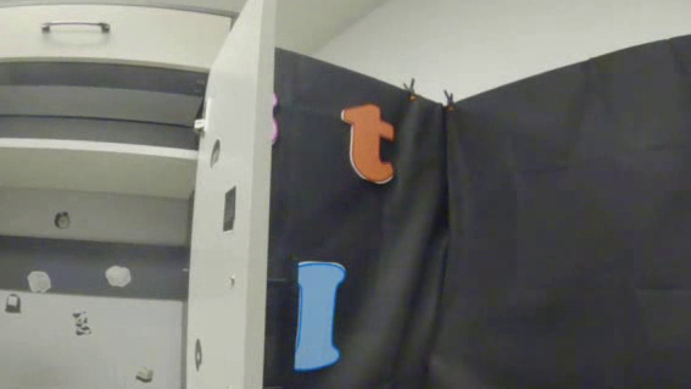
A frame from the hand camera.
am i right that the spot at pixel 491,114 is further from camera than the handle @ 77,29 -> yes
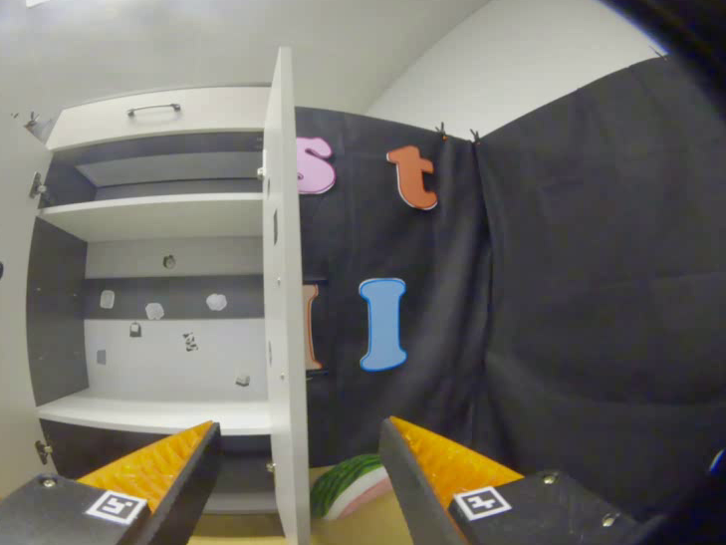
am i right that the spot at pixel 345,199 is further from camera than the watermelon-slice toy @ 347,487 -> yes
